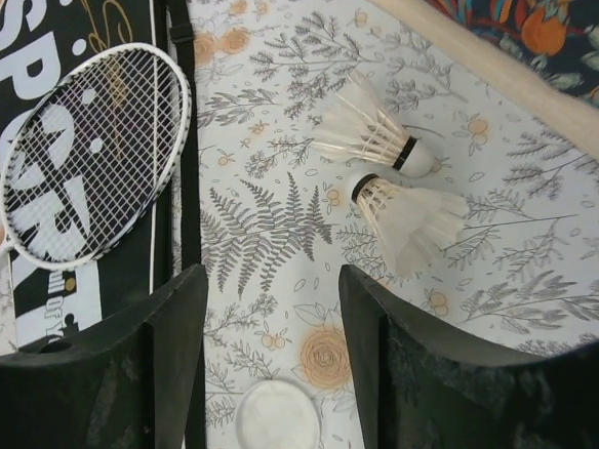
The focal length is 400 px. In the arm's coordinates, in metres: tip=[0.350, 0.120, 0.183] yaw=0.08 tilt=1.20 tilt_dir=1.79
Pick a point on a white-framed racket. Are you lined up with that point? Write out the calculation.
White-framed racket: pixel (93, 154)
Spot straight below the gripper: (348, 313)
Gap right in the picture ≈ -0.236 m
Gap up in the picture ≈ 0.159 m
Picture right, in the arm's axes = (cos(yaw), sin(yaw)) = (cos(0.08), sin(0.08)) = (0.997, 0.080)
Picture up, in the arm's axes = (-sin(yaw), cos(yaw)) = (-0.080, 0.997)
Move = gap right · picture right + gap up · picture up = -0.236 · (0.997, 0.080) + 0.159 · (-0.080, 0.997) = (-0.248, 0.140) m
Target = tip + move = (0.350, 0.120) + (-0.248, 0.140) = (0.102, 0.260) m
Length of the move = √((-0.248)² + 0.140²) = 0.285 m
Lined up (within 0.02 m)? 0.285 ≥ 0.02, so no
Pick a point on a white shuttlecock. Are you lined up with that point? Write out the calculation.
White shuttlecock: pixel (415, 222)
Spot straight below the gripper: (348, 313)
Gap right in the picture ≈ 0.053 m
Gap up in the picture ≈ 0.053 m
Picture right, in the arm's axes = (cos(yaw), sin(yaw)) = (cos(0.08), sin(0.08)) = (0.997, 0.080)
Picture up, in the arm's axes = (-sin(yaw), cos(yaw)) = (-0.080, 0.997)
Move = gap right · picture right + gap up · picture up = 0.053 · (0.997, 0.080) + 0.053 · (-0.080, 0.997) = (0.049, 0.057) m
Target = tip + move = (0.350, 0.120) + (0.049, 0.057) = (0.399, 0.177) m
Length of the move = √(0.049² + 0.057²) = 0.075 m
Lined up (within 0.02 m)? 0.075 ≥ 0.02, so no
